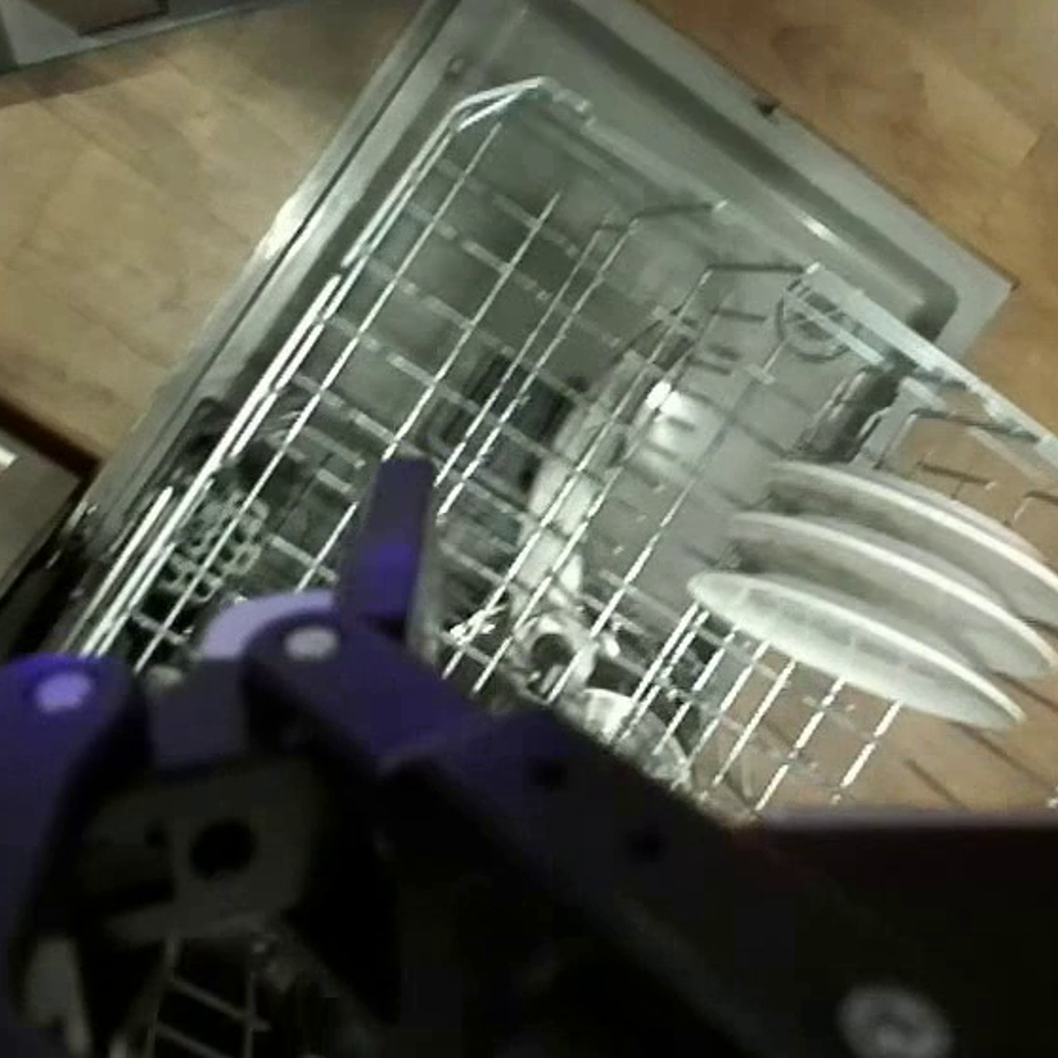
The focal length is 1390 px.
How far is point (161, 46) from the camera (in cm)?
134.7
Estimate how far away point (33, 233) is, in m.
1.348
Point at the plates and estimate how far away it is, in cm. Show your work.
Pixel: (854, 646)
Edges: (696, 578), (1022, 712)
Apparent size = sqrt((1022 - 696)^2 + (712 - 578)^2) = 352 px
Actual size: about 19.1 cm
Depth = focal length * actual size / apparent size = 1390 * 19.1 / 352 = 75.4 cm
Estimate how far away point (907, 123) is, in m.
1.489
